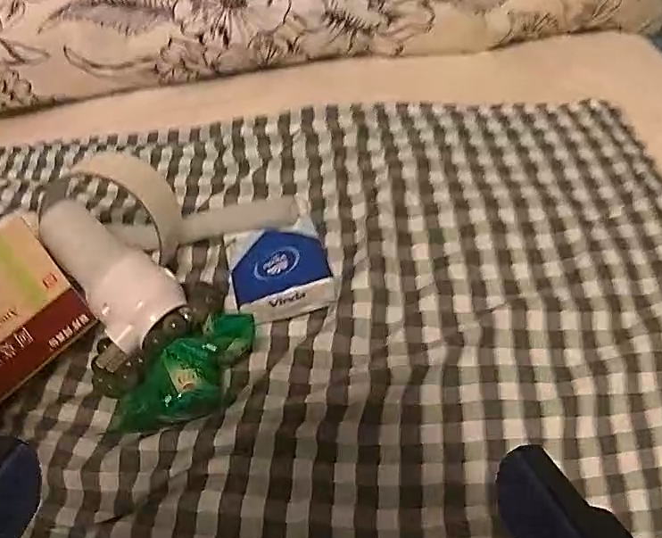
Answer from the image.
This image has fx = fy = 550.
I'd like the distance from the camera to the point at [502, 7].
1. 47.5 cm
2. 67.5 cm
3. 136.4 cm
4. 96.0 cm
1
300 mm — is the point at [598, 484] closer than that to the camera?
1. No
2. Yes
2
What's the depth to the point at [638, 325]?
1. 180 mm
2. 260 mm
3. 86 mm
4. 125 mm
2
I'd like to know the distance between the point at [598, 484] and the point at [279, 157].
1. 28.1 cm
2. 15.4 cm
1
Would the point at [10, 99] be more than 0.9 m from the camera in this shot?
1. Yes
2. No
2
